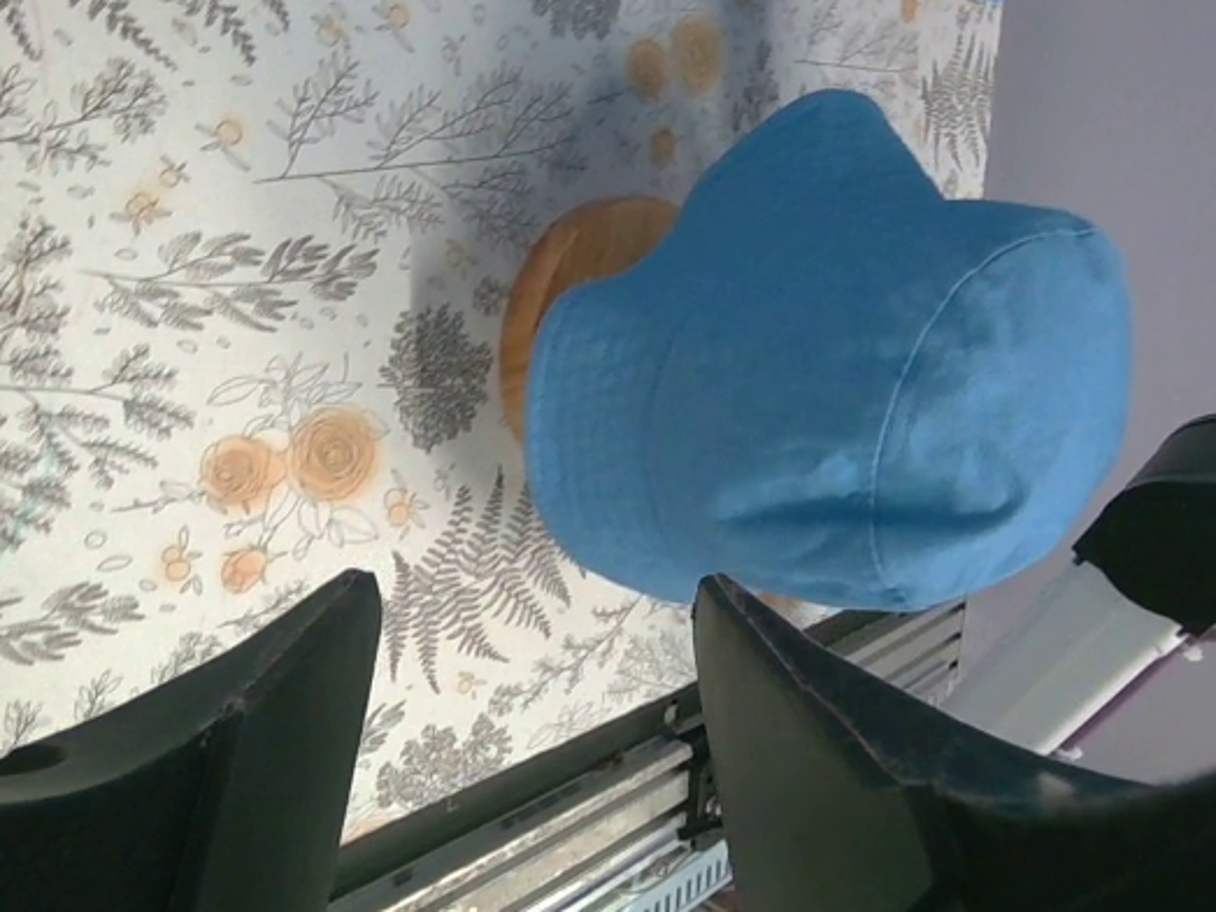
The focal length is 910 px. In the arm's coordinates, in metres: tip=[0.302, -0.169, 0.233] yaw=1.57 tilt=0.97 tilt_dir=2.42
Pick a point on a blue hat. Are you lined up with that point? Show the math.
Blue hat: pixel (845, 396)
Going straight down, the gripper lands at: (89, 428)
Offset right in the picture ≈ 0.164 m
Offset up in the picture ≈ 0.014 m
Picture right, in the arm's axes = (cos(yaw), sin(yaw)) = (cos(1.57), sin(1.57)) = (0.001, 1.000)
Picture up, in the arm's axes = (-sin(yaw), cos(yaw)) = (-1.000, 0.001)
Move = offset right × picture right + offset up × picture up = 0.164 × (0.001, 1.000) + 0.014 × (-1.000, 0.001) = (-0.014, 0.164) m
Goal = tip + move = (0.302, -0.169) + (-0.014, 0.164) = (0.288, -0.005) m
Length of the move = √((-0.014)² + 0.164²) = 0.165 m
Lined up (within 0.02 m)? 0.165 ≥ 0.02, so no
